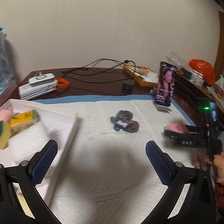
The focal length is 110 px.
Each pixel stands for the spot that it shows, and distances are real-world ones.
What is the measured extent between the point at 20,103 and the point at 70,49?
489 millimetres

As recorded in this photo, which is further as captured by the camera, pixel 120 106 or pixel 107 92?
pixel 107 92

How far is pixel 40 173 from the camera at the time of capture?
6.1cm

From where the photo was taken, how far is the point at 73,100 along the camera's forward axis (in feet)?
1.065

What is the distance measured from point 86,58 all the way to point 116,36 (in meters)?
0.250

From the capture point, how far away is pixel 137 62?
0.713 m

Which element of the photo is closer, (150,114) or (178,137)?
(178,137)

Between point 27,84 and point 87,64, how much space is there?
43.8cm

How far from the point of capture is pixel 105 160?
0.626 ft

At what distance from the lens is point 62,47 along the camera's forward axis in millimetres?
523

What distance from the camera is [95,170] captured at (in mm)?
171

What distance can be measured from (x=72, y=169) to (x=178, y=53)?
1.083 m

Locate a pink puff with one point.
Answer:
[2, 115]

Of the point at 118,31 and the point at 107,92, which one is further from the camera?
the point at 118,31

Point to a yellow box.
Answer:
(140, 74)

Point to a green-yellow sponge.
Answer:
(2, 137)

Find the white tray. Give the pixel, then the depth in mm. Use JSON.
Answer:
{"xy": [70, 138], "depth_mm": 189}

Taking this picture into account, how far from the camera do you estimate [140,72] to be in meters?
0.597

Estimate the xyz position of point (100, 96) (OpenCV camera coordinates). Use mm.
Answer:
(-38, -55, 363)

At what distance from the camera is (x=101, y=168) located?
6.92 inches

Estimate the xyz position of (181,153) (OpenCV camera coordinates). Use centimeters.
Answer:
(18.8, 10.8, 22.3)
